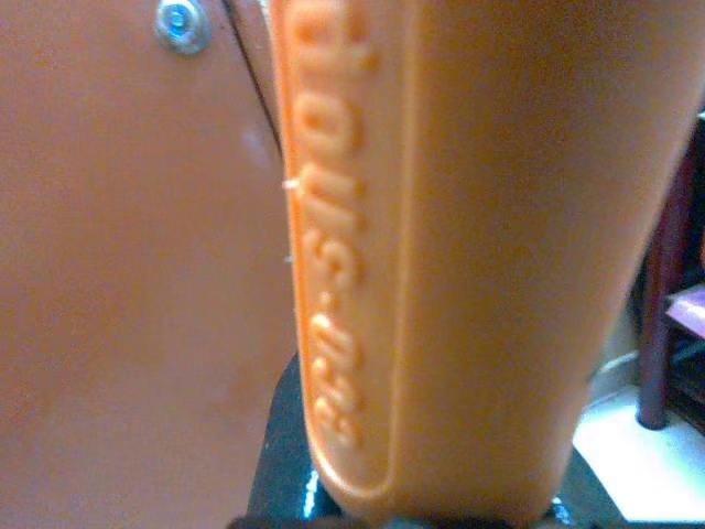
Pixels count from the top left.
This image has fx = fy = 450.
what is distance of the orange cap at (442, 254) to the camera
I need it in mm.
47
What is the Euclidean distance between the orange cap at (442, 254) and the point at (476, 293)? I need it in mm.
6
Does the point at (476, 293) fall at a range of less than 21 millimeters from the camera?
nope
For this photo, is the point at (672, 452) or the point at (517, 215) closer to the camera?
point at (517, 215)
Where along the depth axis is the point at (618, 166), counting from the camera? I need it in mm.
42
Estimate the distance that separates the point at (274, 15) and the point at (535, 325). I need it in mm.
43
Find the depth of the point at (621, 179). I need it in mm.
43
